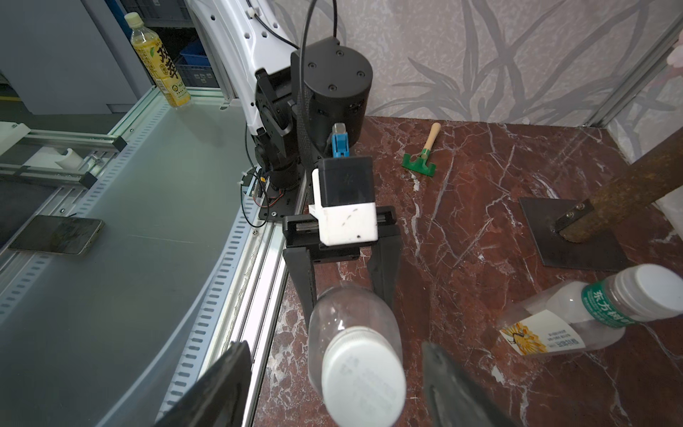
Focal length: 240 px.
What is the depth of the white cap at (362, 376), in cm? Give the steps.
Physical size ≈ 3.8 cm
Opposite edges: (322, 376), (404, 376)
Size in pixels = 404 - 322 = 82 px
Distance = focal length · physical size / size in pixels = 240 · 3.8 / 82 = 11.1 cm
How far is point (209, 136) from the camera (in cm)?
65.7
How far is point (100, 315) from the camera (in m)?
0.418
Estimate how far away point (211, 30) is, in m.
0.348
